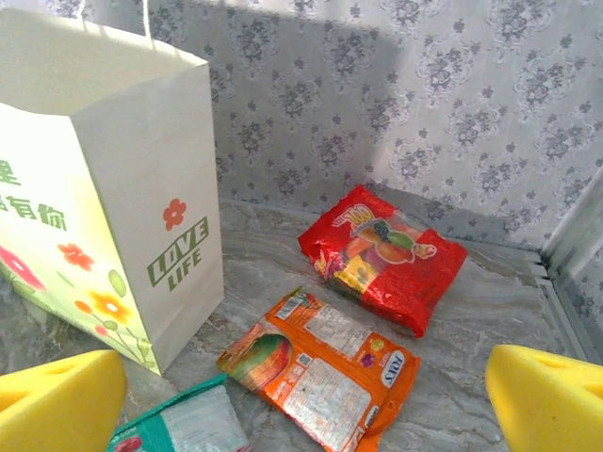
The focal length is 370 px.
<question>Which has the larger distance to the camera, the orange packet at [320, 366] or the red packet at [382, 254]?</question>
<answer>The red packet</answer>
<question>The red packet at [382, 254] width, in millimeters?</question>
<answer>174 millimeters</answer>
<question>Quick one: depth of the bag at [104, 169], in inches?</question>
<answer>8.3 inches</answer>
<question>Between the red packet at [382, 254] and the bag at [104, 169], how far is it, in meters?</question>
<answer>0.302 meters</answer>
